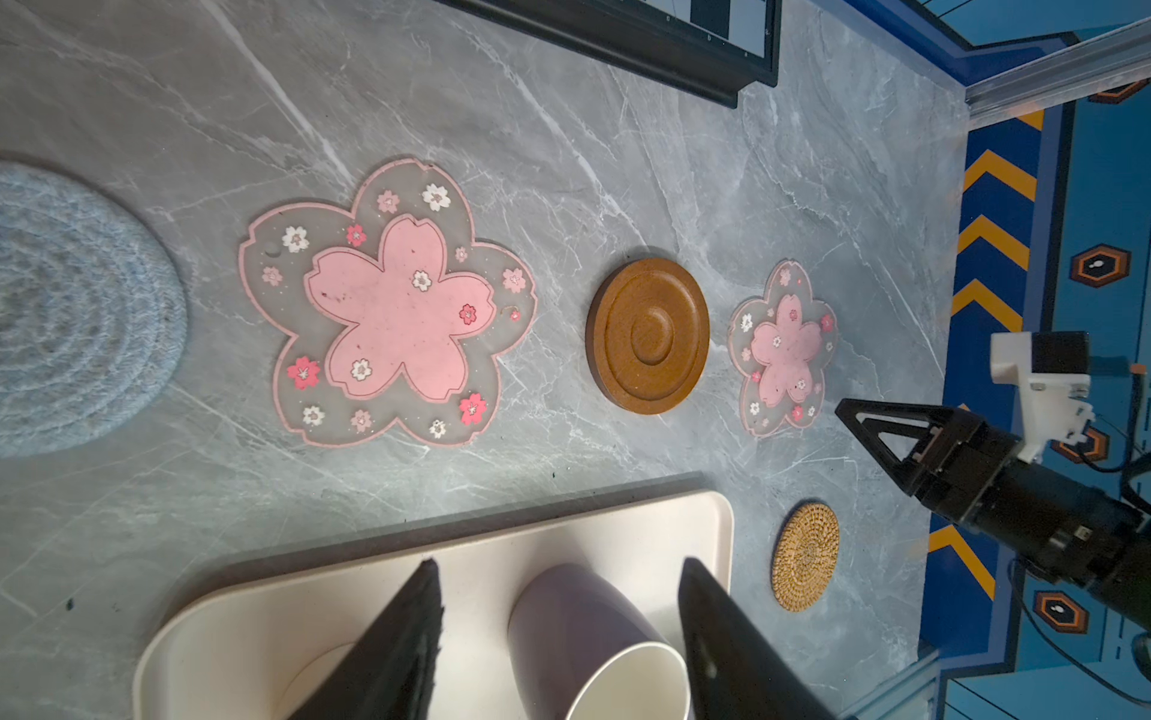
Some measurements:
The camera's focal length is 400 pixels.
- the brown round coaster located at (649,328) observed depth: 31 cm
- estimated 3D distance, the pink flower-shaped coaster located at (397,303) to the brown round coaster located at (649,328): 18 cm
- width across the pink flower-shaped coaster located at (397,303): 14 cm
